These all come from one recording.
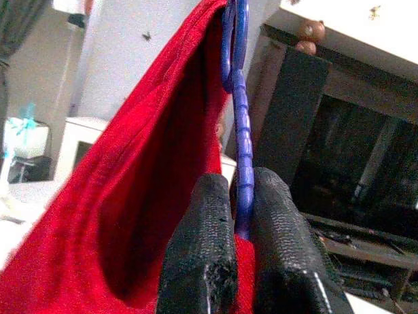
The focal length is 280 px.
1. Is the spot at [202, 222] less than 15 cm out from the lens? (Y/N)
Y
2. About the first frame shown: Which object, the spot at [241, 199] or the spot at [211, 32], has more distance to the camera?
The spot at [211, 32]
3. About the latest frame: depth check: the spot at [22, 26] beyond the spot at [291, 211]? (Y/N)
Y
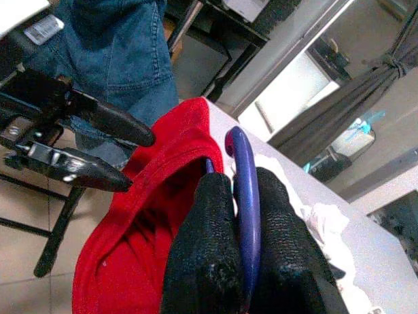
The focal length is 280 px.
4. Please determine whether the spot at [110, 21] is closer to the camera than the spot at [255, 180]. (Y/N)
N
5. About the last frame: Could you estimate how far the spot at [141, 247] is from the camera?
23.5 cm
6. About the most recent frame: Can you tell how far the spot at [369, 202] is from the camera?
99.0 cm
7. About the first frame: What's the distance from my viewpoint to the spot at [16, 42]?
121.2 cm
